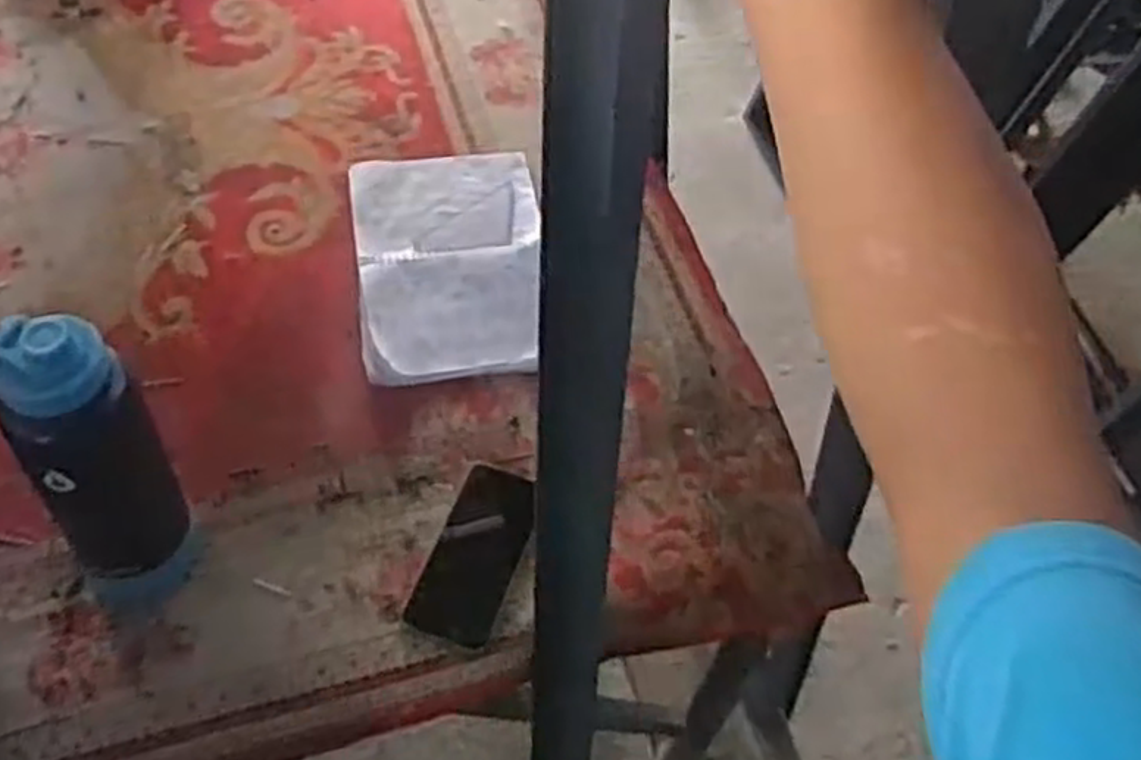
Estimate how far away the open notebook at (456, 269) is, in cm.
110.2
